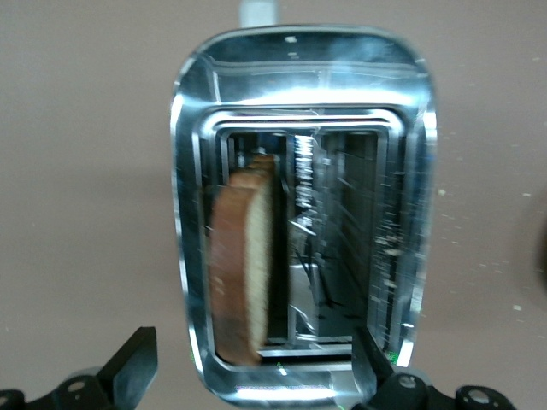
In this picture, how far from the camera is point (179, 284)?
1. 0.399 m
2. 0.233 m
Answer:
1
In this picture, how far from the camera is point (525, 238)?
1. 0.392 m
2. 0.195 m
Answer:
1
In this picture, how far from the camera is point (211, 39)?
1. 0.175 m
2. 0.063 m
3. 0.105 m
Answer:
1
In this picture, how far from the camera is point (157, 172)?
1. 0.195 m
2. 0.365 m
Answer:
2
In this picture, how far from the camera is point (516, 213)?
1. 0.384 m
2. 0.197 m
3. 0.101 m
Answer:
1
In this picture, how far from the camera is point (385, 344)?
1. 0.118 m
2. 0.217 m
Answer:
2
